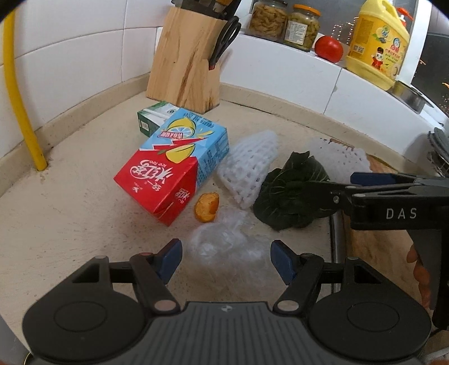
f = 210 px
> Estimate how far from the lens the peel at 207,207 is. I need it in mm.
about 207 mm
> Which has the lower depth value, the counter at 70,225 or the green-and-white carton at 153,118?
the counter
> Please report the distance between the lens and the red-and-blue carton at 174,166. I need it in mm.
about 185 mm
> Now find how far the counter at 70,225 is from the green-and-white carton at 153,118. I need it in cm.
about 18 cm
